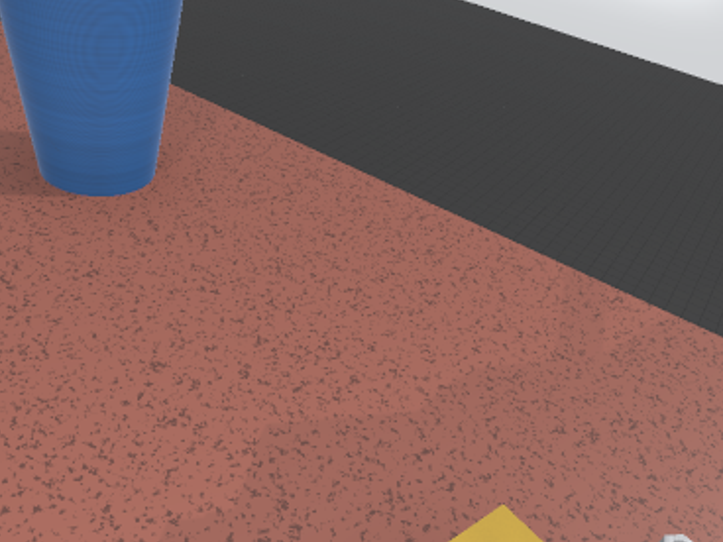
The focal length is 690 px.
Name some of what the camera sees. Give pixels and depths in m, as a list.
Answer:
- cup [89,54]: 0.306 m

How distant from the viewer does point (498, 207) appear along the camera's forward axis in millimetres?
2464

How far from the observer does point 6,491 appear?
8.14 inches

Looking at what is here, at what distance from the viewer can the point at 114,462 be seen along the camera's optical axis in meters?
0.23

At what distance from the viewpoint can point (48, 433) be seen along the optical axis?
229 millimetres

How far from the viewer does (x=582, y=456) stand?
0.28 m

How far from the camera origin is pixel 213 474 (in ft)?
0.76

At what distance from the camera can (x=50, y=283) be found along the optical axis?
11.54 inches

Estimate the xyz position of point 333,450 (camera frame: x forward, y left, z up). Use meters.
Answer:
(0.251, 0.011, -0.066)

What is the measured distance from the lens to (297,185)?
40.8 centimetres
